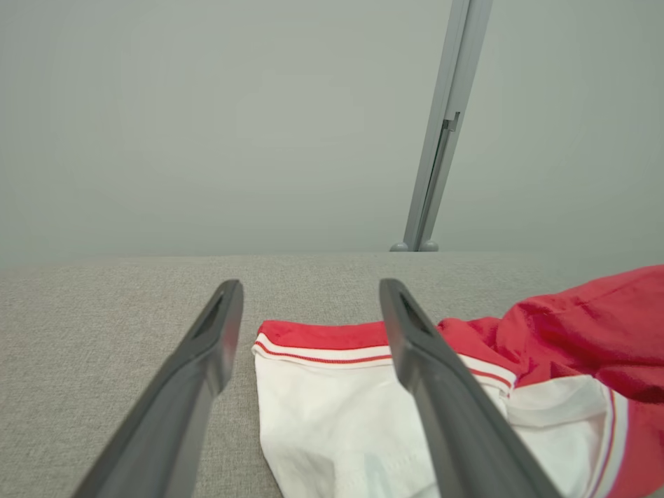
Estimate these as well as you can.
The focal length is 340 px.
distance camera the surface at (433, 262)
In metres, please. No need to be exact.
about 0.41 m

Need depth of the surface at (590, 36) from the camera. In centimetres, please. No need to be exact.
about 62 cm

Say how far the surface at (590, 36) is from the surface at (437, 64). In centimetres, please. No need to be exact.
about 29 cm

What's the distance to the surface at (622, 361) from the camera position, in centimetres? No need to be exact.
about 20 cm

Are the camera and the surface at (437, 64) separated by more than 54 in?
no

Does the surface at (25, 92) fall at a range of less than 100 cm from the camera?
yes

